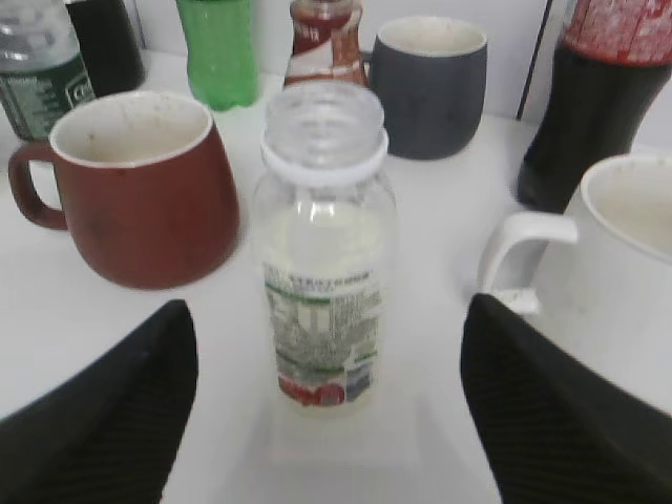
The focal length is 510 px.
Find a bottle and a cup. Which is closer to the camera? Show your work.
Bottle: at (612, 60), depth ≈ 25.4 cm
Cup: at (127, 152), depth ≈ 29.6 cm
Comparison: 25.4 < 29.6
Closer: bottle
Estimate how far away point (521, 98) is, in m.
0.430
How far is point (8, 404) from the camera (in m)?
0.224
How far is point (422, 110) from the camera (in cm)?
35.2
